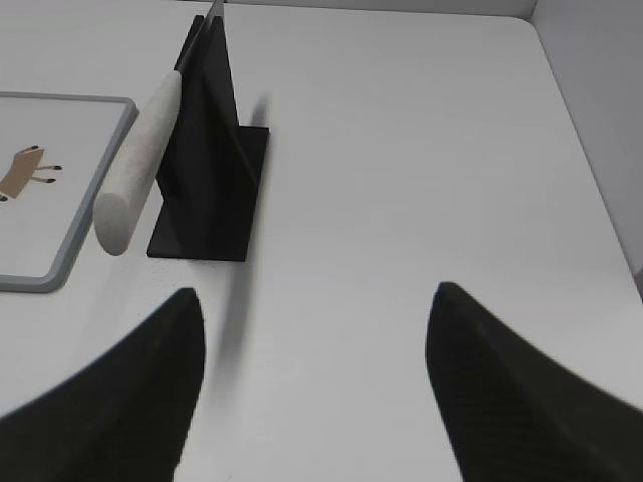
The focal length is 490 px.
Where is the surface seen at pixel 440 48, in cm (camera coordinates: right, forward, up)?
(13.5, 57.0, 20.0)

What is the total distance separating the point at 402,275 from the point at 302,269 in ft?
0.253

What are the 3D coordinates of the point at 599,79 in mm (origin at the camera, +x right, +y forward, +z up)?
(256, 461, 133)

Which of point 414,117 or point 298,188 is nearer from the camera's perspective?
point 298,188

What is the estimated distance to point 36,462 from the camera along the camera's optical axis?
60 millimetres

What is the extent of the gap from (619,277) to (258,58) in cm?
41.2

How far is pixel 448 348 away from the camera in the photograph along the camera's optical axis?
4.14 inches

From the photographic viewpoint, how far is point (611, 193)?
1.403 feet

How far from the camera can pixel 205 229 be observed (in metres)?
0.374

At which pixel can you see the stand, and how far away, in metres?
(213, 171), 0.382 metres

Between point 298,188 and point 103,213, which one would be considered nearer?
point 103,213

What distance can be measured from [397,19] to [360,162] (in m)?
0.251

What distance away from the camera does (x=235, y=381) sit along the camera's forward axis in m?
0.328

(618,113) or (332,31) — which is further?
(332,31)

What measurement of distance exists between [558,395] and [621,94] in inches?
17.31

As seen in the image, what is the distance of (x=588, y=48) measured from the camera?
482 mm

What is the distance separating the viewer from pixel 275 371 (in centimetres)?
33.3

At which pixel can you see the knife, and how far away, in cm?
(139, 161), 25.0 cm

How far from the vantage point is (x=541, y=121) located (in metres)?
0.496
